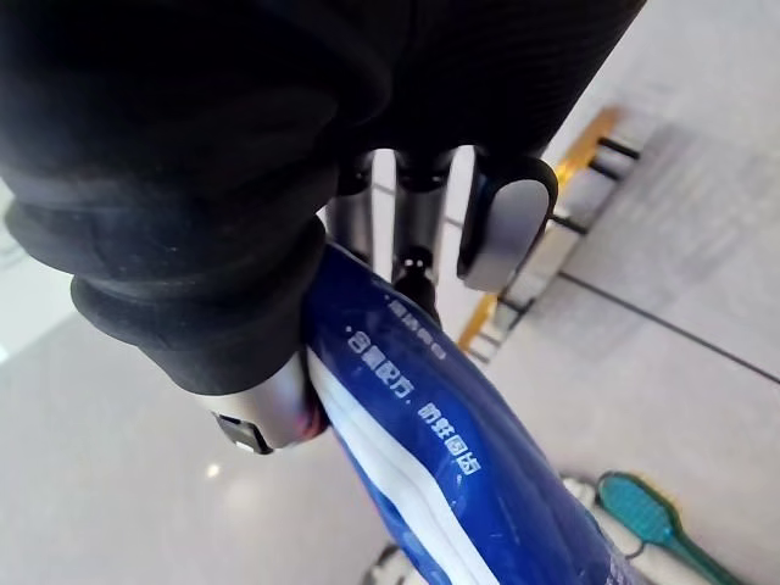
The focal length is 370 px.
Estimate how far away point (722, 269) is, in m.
0.351
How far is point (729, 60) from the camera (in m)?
0.256
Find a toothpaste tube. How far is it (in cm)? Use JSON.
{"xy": [458, 506], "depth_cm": 9.0}
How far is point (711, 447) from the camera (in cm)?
49.8
